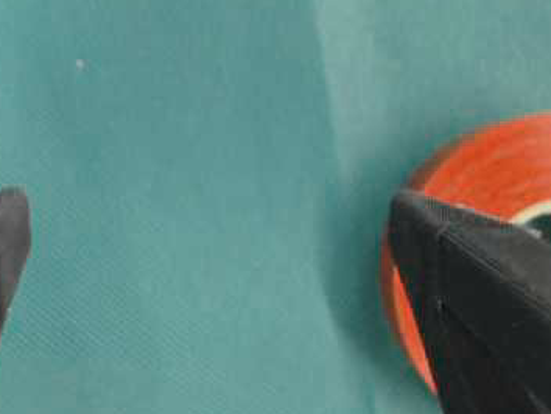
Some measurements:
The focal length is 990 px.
What's the z-distance of the point at (489, 63) from the camera? Report lengths in millimetres.
240 mm
How far does the point at (410, 287) lie from the point of view of this shot? Report lengths in millimetres.
159 mm
Tell me how far into the scene the point at (326, 14) sits, measured from the camera. Report lengths in millimetres.
236 mm
The point at (357, 55): less than 570 mm from camera?
yes
